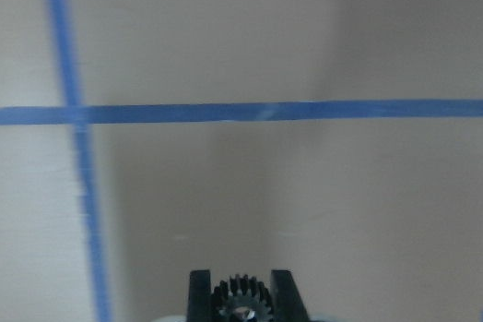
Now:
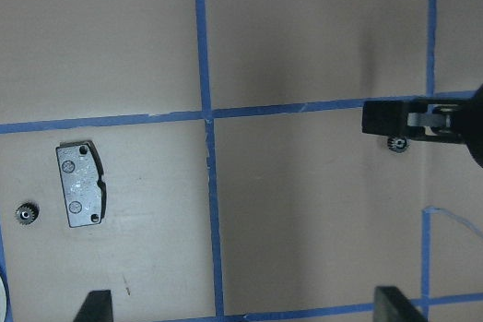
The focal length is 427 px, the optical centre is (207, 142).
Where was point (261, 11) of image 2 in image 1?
out of view
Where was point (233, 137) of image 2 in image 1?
[129, 160]
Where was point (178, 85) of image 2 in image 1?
[17, 54]
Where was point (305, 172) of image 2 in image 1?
[265, 230]
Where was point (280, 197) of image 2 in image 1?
[217, 272]
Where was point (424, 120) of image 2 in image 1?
moved
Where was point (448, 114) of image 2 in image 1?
moved
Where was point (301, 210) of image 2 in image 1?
hidden
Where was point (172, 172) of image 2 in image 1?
[15, 220]
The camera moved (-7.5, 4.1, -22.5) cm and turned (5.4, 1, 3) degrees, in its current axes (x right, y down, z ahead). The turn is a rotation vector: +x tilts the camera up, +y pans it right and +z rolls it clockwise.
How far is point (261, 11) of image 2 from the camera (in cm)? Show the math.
In image 1: out of view, so can't triangulate
Depth: about 44.4 cm
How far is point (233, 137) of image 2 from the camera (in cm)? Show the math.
In image 1: (129, 160)
Lens distortion: small
Corrected for the turn = (129, 160) rotated by (-5.4, -1, -3) degrees = (123, 205)
Shift in x = 123 - 233 = -110 px
Pixels from centre = 123 - 207 = -84 px
Depth = (focal length * move right - pixels from centre * move ahead) / shift = (427 * (-7.5) - (-84) * (-22.5)) / (-110) = (-3202.5 - 1890) / (-110) = -5092.5 / (-110) = 46.3 cm
